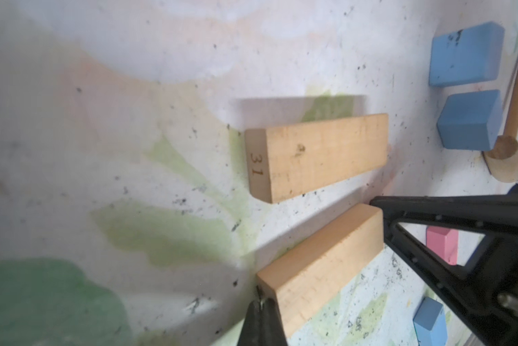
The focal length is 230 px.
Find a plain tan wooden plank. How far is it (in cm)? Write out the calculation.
Position in the image: (306, 277)
Edge pixels: (309, 237), (343, 286)
Apparent size = √((343 − 309)² + (286 − 237)²) = 60 px
Real size ≈ 2.7 cm
Depth = focal length × real size / apparent size = 230 × 2.7 / 60 = 10.3 cm
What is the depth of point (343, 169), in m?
0.10
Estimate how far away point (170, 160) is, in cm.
7.2
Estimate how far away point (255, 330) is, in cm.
7.5
